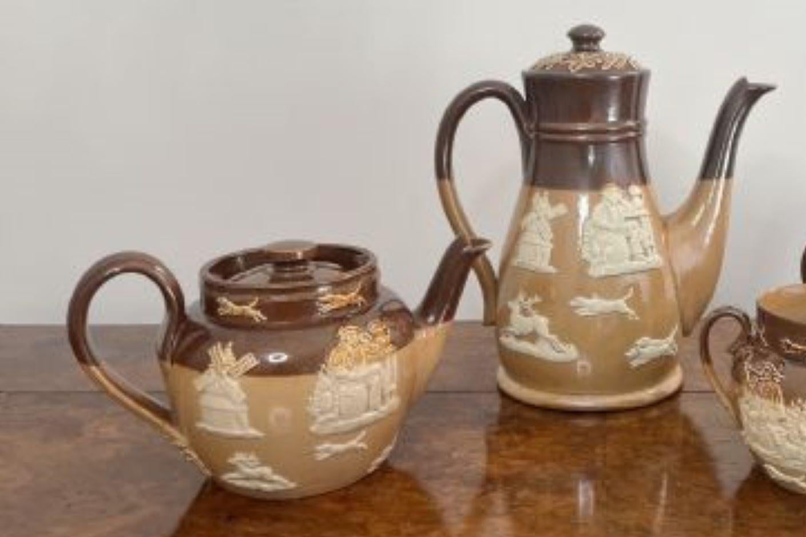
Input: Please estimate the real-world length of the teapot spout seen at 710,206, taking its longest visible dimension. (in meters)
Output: Probably 0.136m.
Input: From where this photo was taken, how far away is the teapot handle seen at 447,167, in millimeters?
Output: Somewhere near 903mm.
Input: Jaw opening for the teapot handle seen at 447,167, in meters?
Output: Around 0.047m, I'd say.
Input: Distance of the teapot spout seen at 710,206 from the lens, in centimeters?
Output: About 90.8cm from the camera.
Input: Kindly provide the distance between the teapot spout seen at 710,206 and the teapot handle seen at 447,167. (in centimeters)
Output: Roughly 14.0cm in a straight line.
